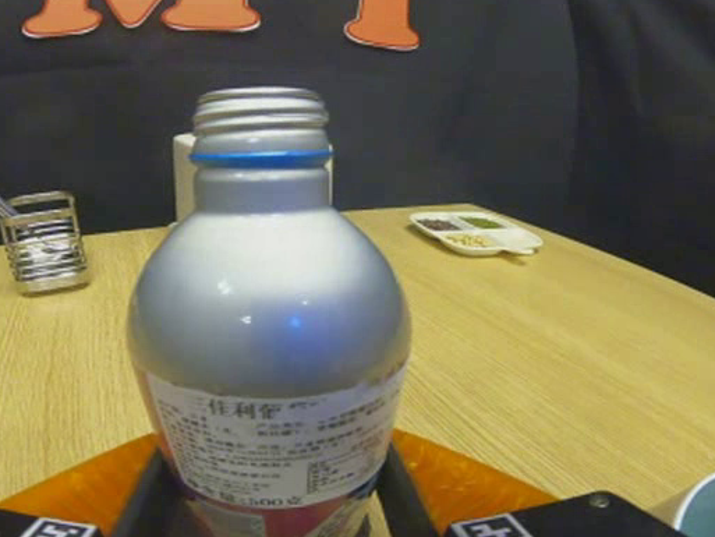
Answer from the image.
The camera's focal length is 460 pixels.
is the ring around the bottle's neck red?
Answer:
no, it's blue
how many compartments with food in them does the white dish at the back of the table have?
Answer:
there are three compartments with food in them.
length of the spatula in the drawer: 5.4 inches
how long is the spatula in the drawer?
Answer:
5.4 inches
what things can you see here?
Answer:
a silver bottle, a wire holder, a divided dish, a table, orange letters and gripper fingers
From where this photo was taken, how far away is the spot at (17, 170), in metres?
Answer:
approximately 0.45 m
